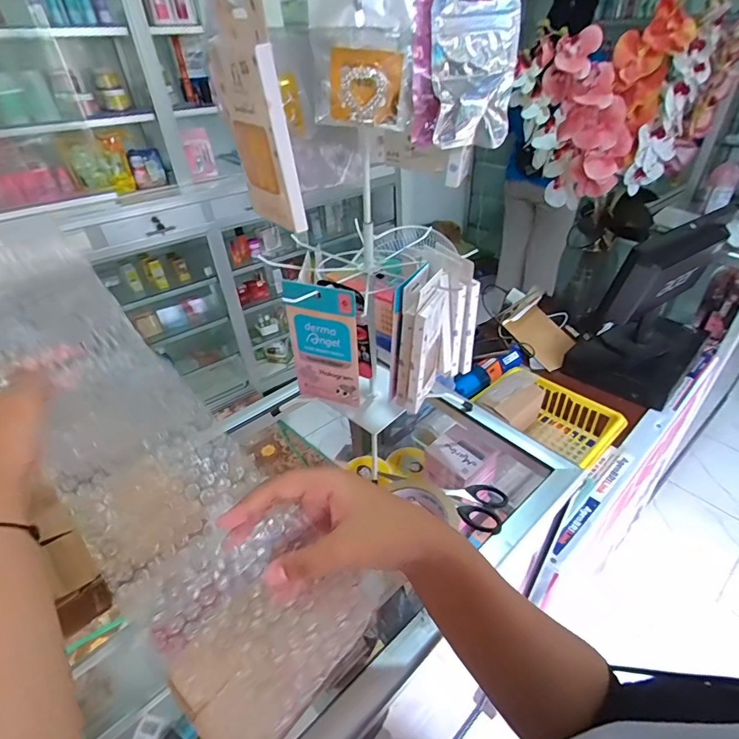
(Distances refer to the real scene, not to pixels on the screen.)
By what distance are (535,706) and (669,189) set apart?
132.4cm

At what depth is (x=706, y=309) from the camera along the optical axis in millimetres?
1106

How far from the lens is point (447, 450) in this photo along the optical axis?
1.991ft

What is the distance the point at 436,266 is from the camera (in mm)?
465

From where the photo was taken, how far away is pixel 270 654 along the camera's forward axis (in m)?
0.26

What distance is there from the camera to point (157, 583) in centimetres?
28.8

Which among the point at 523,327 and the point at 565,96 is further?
the point at 523,327

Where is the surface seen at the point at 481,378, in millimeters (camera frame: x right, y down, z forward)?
(236, 22, 907)

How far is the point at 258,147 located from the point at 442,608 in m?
0.36

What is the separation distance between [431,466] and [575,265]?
0.76 metres

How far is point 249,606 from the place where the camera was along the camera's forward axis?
0.27m

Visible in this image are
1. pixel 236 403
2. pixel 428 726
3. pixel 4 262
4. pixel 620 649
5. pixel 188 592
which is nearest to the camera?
pixel 188 592

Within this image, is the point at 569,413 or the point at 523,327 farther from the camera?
the point at 523,327

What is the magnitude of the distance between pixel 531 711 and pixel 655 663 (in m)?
1.40

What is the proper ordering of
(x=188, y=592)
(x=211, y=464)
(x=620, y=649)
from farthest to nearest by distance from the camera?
(x=620, y=649) > (x=211, y=464) > (x=188, y=592)

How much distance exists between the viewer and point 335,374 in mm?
480

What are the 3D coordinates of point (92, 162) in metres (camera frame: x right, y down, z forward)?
(-0.951, -0.708, 1.590)

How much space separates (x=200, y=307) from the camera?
2365 millimetres

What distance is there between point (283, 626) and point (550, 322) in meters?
1.05

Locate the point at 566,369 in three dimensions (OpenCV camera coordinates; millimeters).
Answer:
(465, 3, 1007)

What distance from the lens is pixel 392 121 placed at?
29.8cm

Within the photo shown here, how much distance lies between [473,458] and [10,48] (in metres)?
1.78

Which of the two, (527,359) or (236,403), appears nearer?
(527,359)
